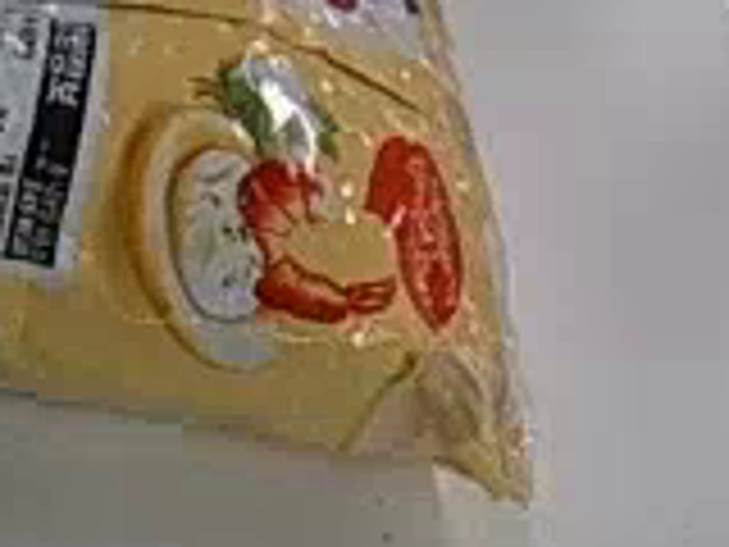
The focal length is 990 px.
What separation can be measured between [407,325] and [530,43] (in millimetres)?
252

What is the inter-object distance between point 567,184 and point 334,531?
18.8 cm

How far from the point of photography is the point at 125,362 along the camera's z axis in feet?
0.628

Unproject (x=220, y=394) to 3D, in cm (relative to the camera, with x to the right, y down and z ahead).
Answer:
(-2.9, 2.4, 20.2)

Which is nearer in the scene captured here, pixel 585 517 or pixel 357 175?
pixel 357 175

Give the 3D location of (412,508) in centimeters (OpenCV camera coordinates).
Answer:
(1.1, 5.6, 25.0)

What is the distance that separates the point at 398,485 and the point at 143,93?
0.115 metres

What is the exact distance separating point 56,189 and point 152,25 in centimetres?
4.6

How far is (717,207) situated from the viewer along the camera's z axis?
1.384 ft

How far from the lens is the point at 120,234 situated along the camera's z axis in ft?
0.615

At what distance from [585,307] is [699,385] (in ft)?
0.150

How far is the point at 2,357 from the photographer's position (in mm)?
186

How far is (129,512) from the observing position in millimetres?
210

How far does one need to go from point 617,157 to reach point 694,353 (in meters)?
0.093

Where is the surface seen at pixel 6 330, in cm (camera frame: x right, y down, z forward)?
(-6.7, 1.0, 18.1)

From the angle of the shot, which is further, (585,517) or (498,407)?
(585,517)

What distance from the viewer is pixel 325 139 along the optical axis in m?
0.219

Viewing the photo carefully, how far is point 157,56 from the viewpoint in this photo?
0.668 feet

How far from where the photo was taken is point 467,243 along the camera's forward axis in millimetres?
242

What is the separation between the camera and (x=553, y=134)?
0.392m
